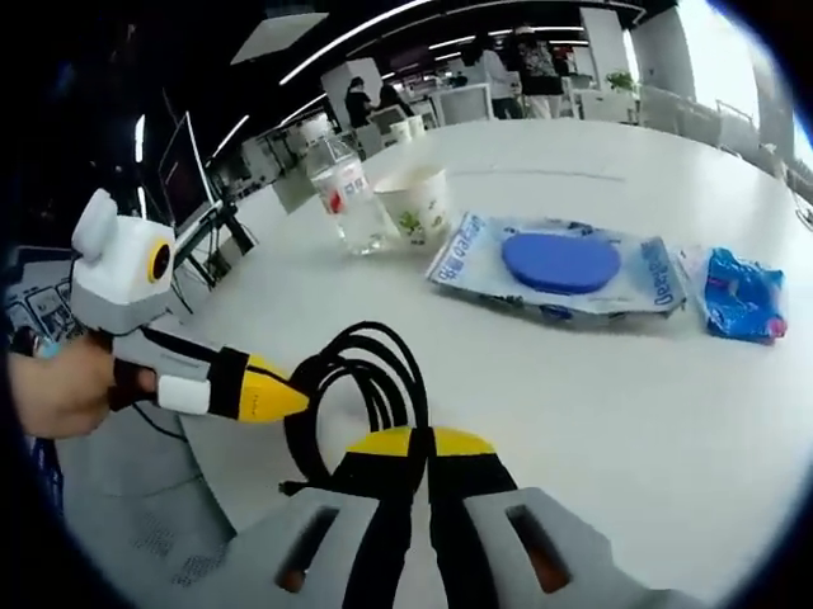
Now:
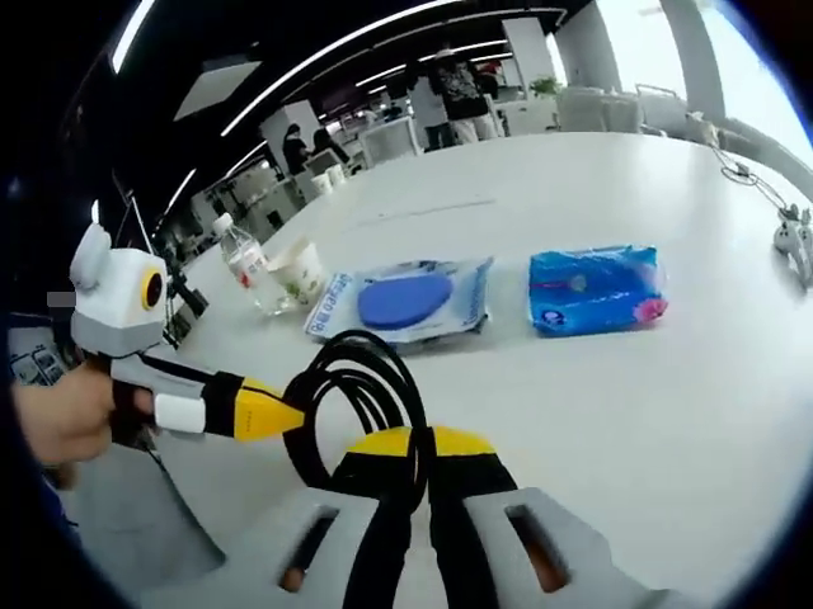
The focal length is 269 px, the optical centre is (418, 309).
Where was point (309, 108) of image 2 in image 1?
[373, 66]
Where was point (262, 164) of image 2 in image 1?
[319, 116]
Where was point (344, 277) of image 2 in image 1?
[476, 219]
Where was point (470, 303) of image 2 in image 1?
[653, 282]
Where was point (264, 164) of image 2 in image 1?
[322, 116]
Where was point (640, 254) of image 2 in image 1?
[773, 274]
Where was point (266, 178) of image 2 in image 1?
[321, 130]
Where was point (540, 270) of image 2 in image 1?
[716, 265]
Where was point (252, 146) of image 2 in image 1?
[310, 97]
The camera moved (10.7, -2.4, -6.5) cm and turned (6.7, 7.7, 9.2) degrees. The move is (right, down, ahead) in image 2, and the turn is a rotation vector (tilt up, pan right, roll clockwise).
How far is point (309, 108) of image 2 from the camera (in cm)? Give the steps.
In image 1: (373, 66)
Lens distortion: too large to triangulate
Depth: about 410.6 cm
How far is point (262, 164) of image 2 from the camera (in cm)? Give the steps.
In image 1: (319, 116)
Lens distortion: too large to triangulate
Depth: about 430.4 cm
